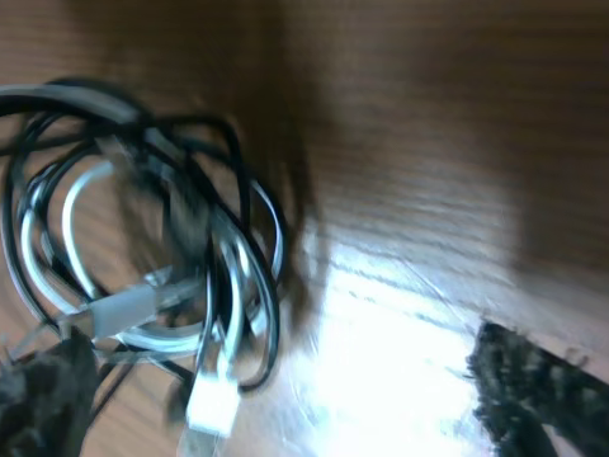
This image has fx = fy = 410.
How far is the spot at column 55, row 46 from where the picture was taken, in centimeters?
The distance from the camera to the spot at column 55, row 46 is 17.1 cm.
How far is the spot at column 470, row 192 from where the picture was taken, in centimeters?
The distance from the camera to the spot at column 470, row 192 is 12.1 cm.
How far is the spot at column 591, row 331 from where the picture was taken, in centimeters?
The distance from the camera to the spot at column 591, row 331 is 11.7 cm.
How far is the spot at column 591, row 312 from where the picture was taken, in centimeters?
The distance from the camera to the spot at column 591, row 312 is 11.6 cm.
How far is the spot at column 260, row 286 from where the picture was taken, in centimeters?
The distance from the camera to the spot at column 260, row 286 is 13.7 cm.
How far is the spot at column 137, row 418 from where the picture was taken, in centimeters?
The distance from the camera to the spot at column 137, row 418 is 20.4 cm.
